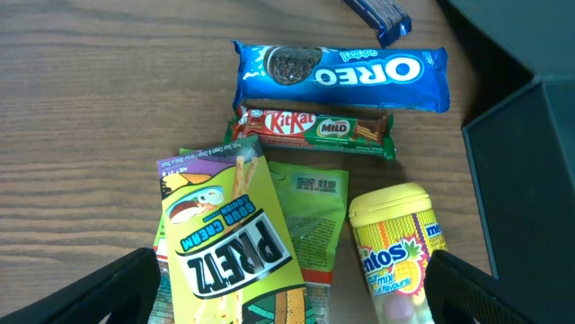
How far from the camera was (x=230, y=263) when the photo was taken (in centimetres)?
18.4

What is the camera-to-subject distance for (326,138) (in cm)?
23.5

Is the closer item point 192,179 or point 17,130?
point 192,179

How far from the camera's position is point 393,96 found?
24.6 centimetres

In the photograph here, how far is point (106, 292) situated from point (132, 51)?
0.268 m

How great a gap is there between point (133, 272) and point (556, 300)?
0.246m

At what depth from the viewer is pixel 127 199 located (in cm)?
23.7

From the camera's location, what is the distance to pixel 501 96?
0.892 ft

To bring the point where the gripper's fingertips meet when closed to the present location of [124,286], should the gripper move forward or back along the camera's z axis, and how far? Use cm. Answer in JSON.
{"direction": "back", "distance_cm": 1.8}

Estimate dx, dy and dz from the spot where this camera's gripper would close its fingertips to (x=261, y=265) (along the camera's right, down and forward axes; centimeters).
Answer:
(-1.7, 3.1, 8.8)

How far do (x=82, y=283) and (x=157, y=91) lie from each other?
0.751 feet

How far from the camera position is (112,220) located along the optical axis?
0.762 feet

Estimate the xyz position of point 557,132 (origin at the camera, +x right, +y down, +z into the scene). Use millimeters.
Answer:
(168, -19, 182)

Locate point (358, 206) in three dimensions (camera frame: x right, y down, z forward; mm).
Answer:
(47, 30, 201)

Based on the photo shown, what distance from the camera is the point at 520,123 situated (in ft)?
0.680

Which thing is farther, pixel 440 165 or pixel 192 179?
pixel 440 165

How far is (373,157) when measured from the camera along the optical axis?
0.828 feet

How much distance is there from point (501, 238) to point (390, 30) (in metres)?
0.201

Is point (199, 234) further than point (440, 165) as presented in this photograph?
No

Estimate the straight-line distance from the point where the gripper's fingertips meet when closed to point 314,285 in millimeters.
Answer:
126

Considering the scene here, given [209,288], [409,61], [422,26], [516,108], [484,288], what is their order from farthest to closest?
[422,26] → [409,61] → [516,108] → [209,288] → [484,288]

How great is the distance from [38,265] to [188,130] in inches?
6.02

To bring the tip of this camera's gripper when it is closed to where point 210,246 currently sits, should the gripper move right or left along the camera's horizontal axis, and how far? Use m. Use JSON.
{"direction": "left", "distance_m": 0.051}

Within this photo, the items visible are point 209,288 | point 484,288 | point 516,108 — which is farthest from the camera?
point 516,108

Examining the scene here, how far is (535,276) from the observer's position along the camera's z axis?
199 mm

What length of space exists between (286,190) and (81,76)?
217 mm

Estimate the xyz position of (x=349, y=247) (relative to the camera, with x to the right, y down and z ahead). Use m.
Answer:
(0.047, 0.067, 0.232)
